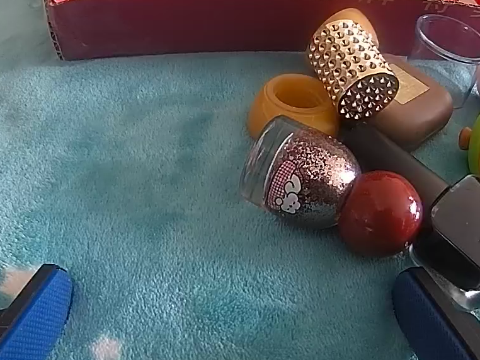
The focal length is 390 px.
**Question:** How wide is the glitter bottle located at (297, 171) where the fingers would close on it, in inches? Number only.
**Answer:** 1.2

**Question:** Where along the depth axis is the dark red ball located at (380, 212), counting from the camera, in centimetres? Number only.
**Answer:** 10.3

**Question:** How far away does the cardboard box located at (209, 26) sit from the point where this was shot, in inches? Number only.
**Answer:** 7.2

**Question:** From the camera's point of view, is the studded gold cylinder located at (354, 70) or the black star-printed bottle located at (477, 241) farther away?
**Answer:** studded gold cylinder

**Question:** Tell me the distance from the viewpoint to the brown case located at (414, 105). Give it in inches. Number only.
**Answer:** 5.6

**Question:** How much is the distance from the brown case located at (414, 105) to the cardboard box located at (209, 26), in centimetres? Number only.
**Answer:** 10.2

